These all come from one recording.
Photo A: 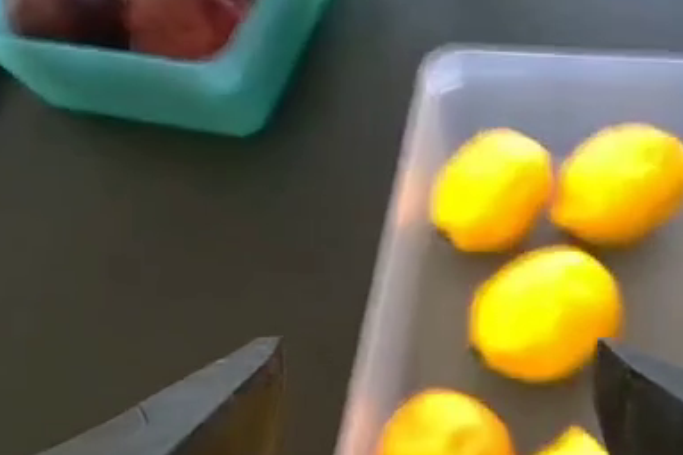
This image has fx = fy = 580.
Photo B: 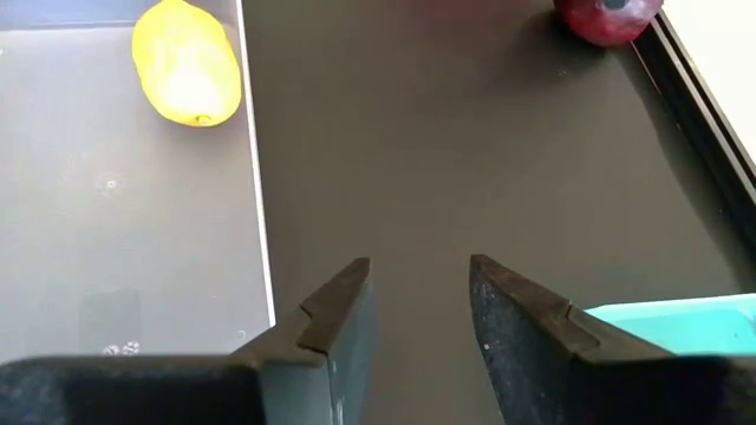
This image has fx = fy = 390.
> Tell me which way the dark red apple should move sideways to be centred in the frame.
left
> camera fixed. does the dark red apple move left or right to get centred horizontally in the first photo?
right
